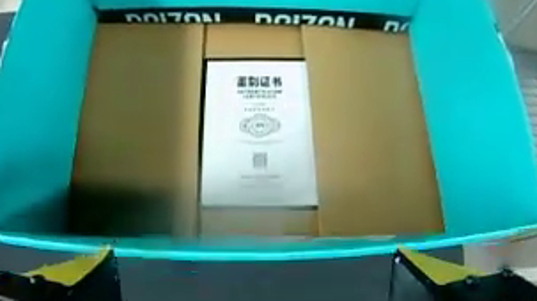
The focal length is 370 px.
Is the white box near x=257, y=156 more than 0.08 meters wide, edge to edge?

yes

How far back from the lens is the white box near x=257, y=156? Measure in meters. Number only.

0.374

